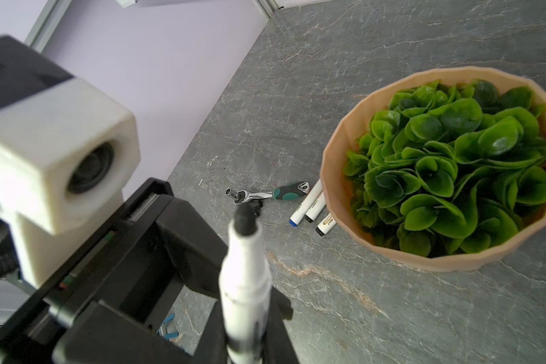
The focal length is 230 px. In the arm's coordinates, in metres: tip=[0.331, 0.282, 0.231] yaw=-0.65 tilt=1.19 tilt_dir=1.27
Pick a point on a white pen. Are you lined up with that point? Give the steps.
White pen: pixel (244, 279)
Where the gripper would land if it went straight down: (384, 333)
Error right in the image ≈ 0.032 m (measured in the arm's xy plane; from this camera angle, the point appears left of the landing spot)
Error up in the image ≈ 0.001 m
Image right, in the arm's axes = (cos(yaw), sin(yaw)) = (cos(-0.65), sin(-0.65)) = (0.796, -0.605)
Image up, in the arm's axes = (-sin(yaw), cos(yaw)) = (0.605, 0.796)
Move = error right × image right + error up × image up = 0.032 × (0.796, -0.605) + 0.001 × (0.605, 0.796) = (0.026, -0.019) m
New position = tip + move = (0.331, 0.282) + (0.026, -0.019) = (0.357, 0.263) m
Distance to move = √(0.026² + (-0.019)²) = 0.032 m
Lined up (within 0.02 m)? 0.032 ≥ 0.02, so no
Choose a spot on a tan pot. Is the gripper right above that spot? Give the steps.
Tan pot: pixel (341, 189)
Where the gripper would land if it went straight down: (384, 333)
Error right in the image ≈ 0.020 m (measured in the arm's xy plane; from this camera angle, the point appears left of the landing spot)
Error up in the image ≈ 0.104 m
Image right, in the arm's axes = (cos(yaw), sin(yaw)) = (cos(-0.65), sin(-0.65)) = (0.796, -0.605)
Image up, in the arm's axes = (-sin(yaw), cos(yaw)) = (0.605, 0.796)
Move = error right × image right + error up × image up = 0.020 × (0.796, -0.605) + 0.104 × (0.605, 0.796) = (0.079, 0.071) m
New position = tip + move = (0.331, 0.282) + (0.079, 0.071) = (0.410, 0.353) m
Distance to move = √(0.079² + 0.071²) = 0.106 m
Lined up (within 0.02 m)? 0.106 ≥ 0.02, so no
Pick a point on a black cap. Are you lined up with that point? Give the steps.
Black cap: pixel (242, 220)
Where the gripper would land if it went straight down: (384, 333)
Error right in the image ≈ 0.041 m (measured in the arm's xy plane; from this camera angle, the point appears left of the landing spot)
Error up in the image ≈ 0.009 m
Image right, in the arm's axes = (cos(yaw), sin(yaw)) = (cos(-0.65), sin(-0.65)) = (0.796, -0.605)
Image up, in the arm's axes = (-sin(yaw), cos(yaw)) = (0.605, 0.796)
Move = error right × image right + error up × image up = 0.041 × (0.796, -0.605) + 0.009 × (0.605, 0.796) = (0.038, -0.018) m
New position = tip + move = (0.331, 0.282) + (0.038, -0.018) = (0.369, 0.264) m
Distance to move = √(0.038² + (-0.018)²) = 0.042 m
Lined up (within 0.02 m)? 0.042 ≥ 0.02, so no
